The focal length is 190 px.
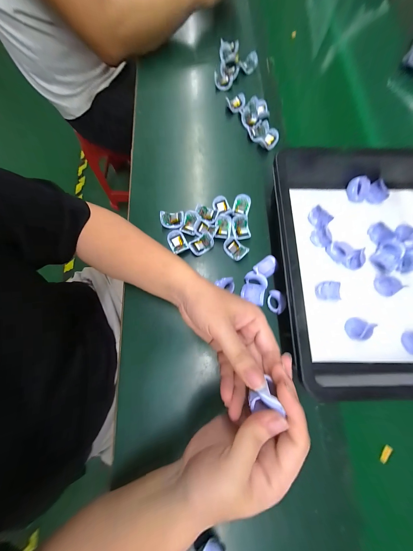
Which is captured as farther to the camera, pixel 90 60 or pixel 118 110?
pixel 118 110

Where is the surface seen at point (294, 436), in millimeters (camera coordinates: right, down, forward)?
(74, 135, 159)

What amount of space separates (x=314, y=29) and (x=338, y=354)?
4.260 ft

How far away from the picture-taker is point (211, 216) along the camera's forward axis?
13.92 inches

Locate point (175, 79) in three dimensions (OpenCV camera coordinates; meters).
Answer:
(-0.080, -0.503, 0.485)

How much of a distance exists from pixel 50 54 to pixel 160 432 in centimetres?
94.4

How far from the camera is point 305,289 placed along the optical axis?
1.092ft

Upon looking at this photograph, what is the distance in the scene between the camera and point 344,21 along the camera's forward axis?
0.82 m

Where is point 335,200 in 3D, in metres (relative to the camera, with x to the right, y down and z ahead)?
(0.247, -0.144, 0.362)

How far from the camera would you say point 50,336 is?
1.031 feet

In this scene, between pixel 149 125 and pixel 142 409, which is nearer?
pixel 142 409

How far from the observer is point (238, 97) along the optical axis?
0.42 m

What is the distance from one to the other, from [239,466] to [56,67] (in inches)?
37.22

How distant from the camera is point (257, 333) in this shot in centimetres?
21.3

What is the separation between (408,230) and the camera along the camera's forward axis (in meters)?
0.33

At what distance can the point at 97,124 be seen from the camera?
672 millimetres

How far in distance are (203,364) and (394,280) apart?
0.38 meters

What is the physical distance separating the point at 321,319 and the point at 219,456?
25.9cm

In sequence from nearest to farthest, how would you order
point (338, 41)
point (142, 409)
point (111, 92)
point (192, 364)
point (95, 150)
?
point (142, 409), point (192, 364), point (111, 92), point (95, 150), point (338, 41)

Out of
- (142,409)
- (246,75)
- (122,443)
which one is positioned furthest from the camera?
(246,75)

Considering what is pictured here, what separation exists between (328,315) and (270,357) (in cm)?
18.8

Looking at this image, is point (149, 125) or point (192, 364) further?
point (149, 125)

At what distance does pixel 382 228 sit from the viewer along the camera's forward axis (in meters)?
0.33
